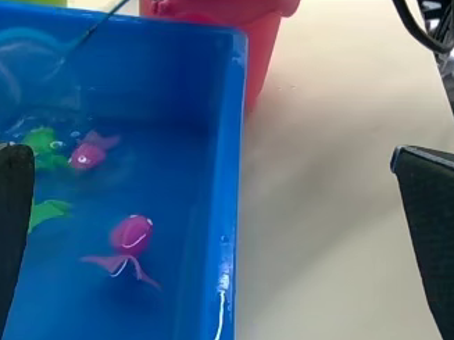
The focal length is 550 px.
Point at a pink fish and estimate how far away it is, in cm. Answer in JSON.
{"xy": [132, 235], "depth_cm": 24.0}
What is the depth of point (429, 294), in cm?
8.8
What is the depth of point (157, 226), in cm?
25.8
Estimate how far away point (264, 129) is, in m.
0.360
